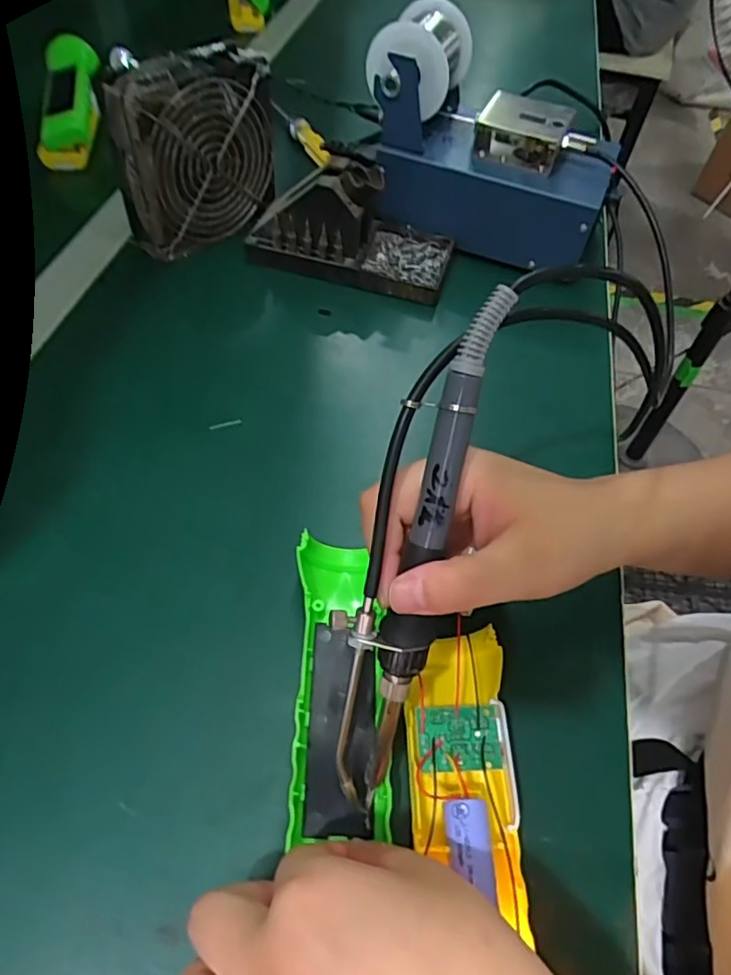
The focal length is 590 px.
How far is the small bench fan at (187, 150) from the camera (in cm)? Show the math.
Endpoints: (186, 50), (186, 255)
True size ≈ 16.1 cm
Apparent size = 255 - 50 = 205 px
Depth = focal length · true size / apparent size = 590 · 16.1 / 205 = 46.3 cm
